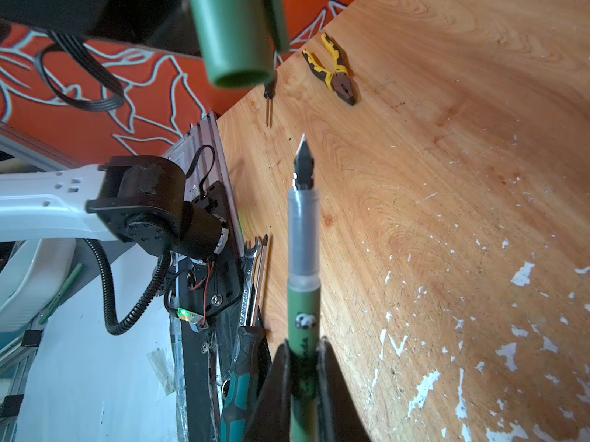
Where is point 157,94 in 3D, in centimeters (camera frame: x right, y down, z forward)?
(-27.3, -23.8, 49.9)

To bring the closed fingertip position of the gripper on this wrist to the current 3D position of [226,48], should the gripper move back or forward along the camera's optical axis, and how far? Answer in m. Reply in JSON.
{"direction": "back", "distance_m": 0.052}

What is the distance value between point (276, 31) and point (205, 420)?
1.087 feet

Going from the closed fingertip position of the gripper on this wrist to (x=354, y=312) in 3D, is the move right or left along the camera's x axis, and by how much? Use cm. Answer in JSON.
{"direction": "right", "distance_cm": 5.4}

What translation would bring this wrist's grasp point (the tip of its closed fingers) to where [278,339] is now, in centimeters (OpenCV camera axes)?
(-2.0, 6.8, 16.9)

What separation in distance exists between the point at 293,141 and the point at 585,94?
308mm

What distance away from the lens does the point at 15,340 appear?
0.531m

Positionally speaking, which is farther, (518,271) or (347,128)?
(347,128)

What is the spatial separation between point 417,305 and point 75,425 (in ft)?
1.625

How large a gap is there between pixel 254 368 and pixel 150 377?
17.7cm

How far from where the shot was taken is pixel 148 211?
0.803 feet

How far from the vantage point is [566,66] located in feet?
0.724

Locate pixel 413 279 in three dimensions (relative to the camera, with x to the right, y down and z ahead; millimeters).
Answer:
(107, 49, 221)

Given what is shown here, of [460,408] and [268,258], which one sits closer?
[460,408]

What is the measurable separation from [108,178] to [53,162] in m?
0.398

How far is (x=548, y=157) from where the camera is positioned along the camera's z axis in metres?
0.202

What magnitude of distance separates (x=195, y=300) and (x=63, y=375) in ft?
1.015

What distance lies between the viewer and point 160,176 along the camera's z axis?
26.4 centimetres

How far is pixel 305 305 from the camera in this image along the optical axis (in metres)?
0.083

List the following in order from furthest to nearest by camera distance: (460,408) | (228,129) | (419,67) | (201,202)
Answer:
(228,129) → (201,202) → (419,67) → (460,408)

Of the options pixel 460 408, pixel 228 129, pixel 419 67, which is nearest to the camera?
pixel 460 408

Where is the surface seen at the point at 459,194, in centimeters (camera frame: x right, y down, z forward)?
(15.6, -2.4, 22.8)

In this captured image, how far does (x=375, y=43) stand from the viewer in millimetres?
366

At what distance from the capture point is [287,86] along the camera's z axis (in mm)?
441

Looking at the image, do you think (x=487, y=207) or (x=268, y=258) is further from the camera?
(x=268, y=258)

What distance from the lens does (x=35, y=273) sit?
0.512 m

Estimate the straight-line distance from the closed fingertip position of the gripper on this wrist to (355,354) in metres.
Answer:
0.151
